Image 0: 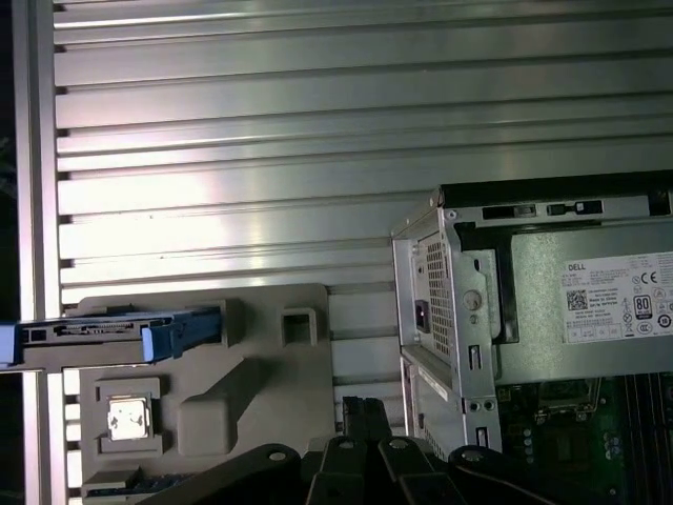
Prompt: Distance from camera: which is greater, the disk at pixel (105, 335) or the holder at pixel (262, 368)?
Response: holder

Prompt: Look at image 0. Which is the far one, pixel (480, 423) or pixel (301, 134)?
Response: pixel (301, 134)

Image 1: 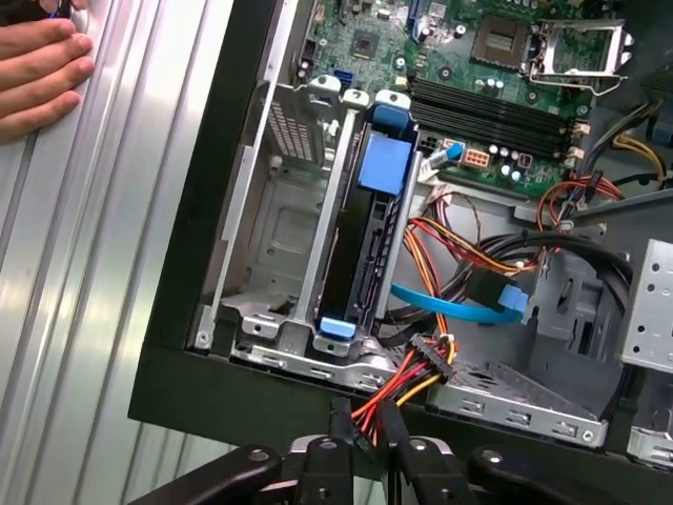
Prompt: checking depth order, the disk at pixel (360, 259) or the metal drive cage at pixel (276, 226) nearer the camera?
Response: disk

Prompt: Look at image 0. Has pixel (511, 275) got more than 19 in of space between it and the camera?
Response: No

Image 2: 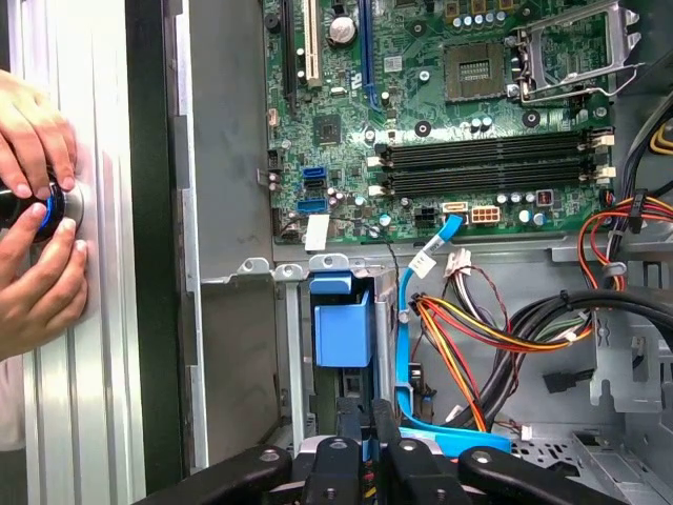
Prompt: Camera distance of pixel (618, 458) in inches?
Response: 10.8

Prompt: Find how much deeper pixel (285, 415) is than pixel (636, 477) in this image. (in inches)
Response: 3.5

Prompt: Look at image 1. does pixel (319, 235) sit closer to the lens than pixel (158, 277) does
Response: Yes

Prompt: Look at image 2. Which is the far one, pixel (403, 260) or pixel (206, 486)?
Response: pixel (403, 260)

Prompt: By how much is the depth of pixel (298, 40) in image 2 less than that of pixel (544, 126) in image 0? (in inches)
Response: 2.3

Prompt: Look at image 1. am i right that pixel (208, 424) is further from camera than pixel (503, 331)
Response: No

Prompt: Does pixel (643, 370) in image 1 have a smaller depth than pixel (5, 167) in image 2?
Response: Yes

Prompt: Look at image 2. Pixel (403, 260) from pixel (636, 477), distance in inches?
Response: 7.8

